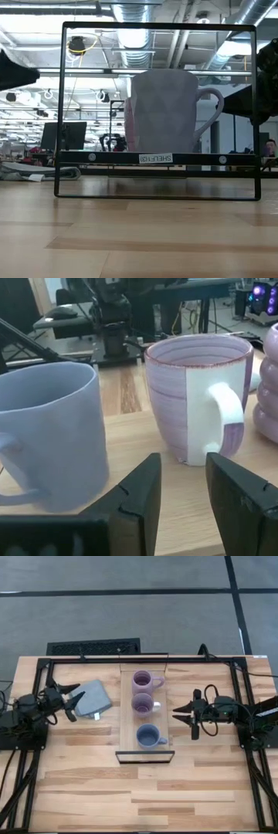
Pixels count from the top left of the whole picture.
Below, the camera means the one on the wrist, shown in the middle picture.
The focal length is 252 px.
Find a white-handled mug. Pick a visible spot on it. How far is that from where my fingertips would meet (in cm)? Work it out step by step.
Where the fingertips would meet: at (183, 461), depth ≈ 10.9 cm
White-handled mug: at (198, 405), depth ≈ 17.9 cm
Ahead = object depth - fingertip depth = 17.9 - 10.9 = 7.0 cm
Right of the fingertips ≈ 1.8 cm
Down from the fingertips ≈ -2.8 cm
Straight-line distance = √(ahead² + right² + down²) = √(7.0² + 1.8² + (-2.8)²) = 7.8 cm
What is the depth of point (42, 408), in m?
0.148
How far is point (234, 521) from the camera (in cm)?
7.6
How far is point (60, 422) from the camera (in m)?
0.158
